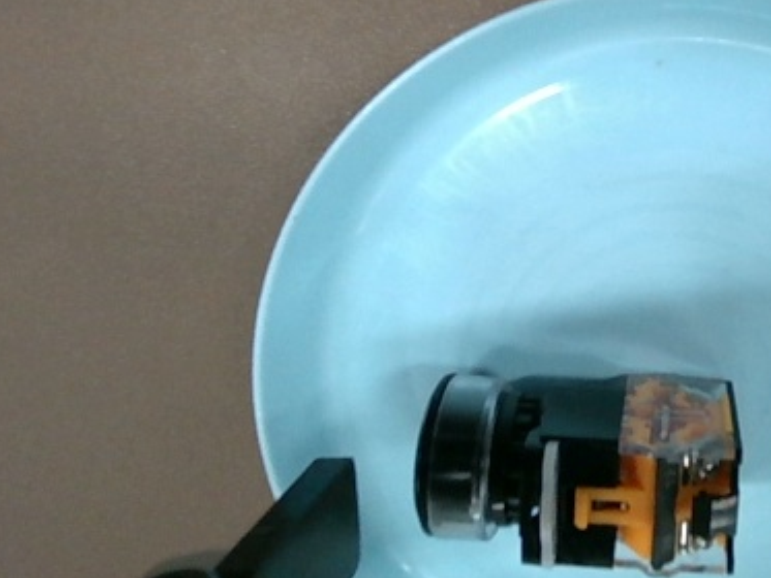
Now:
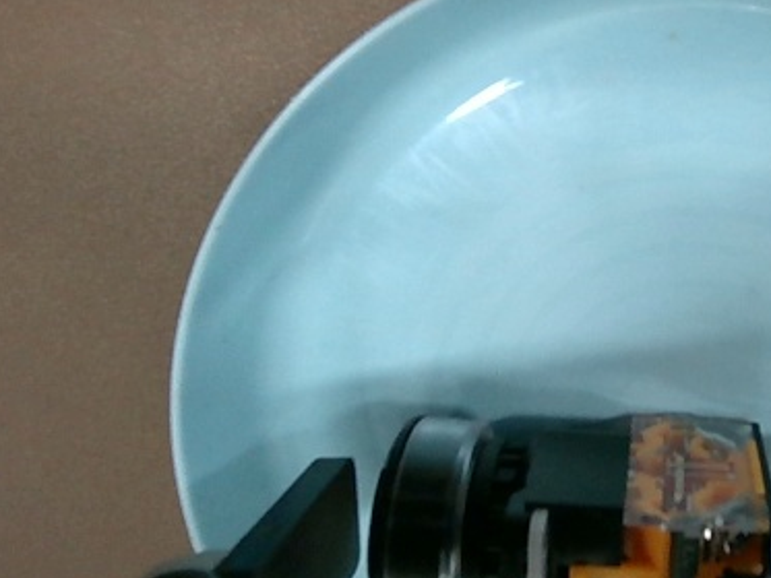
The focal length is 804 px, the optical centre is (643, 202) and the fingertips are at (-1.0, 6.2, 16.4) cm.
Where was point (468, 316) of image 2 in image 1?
[492, 290]
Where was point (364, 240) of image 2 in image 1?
[407, 229]
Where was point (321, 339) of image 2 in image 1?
[371, 311]
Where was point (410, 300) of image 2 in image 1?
[444, 278]
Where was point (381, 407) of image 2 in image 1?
[420, 367]
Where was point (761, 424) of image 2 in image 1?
[734, 381]
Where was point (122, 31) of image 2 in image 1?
[210, 59]
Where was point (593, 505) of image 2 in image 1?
[594, 438]
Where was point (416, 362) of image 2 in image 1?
[449, 329]
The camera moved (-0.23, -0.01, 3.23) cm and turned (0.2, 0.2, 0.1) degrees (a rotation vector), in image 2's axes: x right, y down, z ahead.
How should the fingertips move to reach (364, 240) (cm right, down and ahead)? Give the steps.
Match in image 1: (407, 229)
Lens distortion: small
Corrected for the turn = (407, 229) rotated by (-0.2, -0.2, -0.1) degrees = (404, 232)
Disparity in x = 404 − 364 = 40 px
Pixels from centre = 404 − 643 = -239 px
Depth = (focal length × move right − pixels from centre × move ahead) / disparity = (804 × (-0.23) − (-239) × 3.23) / 40 = (-184.92 − (-771.97)) / 40 = 587.05 / 40 = 14.7 cm
Right of the camera = (x − centre x) × depth / focal length = (364 − 643) × 14.7 / 804 = -5.1 cm
Down from the camera = (y − centre y) × depth / focal length = (240 − 202) × 14.7 / 804 = 0.7 cm
Offset = (right, down, depth) − fingertips = (-5.1, 0.7, 14.7) − (-1.0, 6.2, 16.4) = (-4.1, -5.5, -1.7) cm
Would closing now pinch that exact spot? no
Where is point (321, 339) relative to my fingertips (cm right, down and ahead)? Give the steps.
Match in image 1: (371, 311)
Lens distortion: small
Corrected for the turn = (371, 311) rotated by (-0.2, -0.2, -0.1) degrees = (368, 314)
Disparity in x = 368 − 321 = 47 px
Pixels from centre = 368 − 643 = -275 px
Depth = (focal length × move right − pixels from centre × move ahead) / disparity = (804 × (-0.23) − (-275) × 3.23) / 47 = (-184.92 − (-888.25)) / 47 = 703.33 / 47 = 15.0 cm
Right of the camera = (x − centre x) × depth / focal length = (321 − 643) × 15.0 / 804 = -6.0 cm
Down from the camera = (y − centre y) × depth / focal length = (339 − 202) × 15.0 / 804 = 2.6 cm
Offset = (right, down, depth) − fingertips = (-6.0, 2.6, 15.0) − (-1.0, 6.2, 16.4) = (-5.0, -3.6, -1.4) cm
Would closing now pinch that exact spot? no
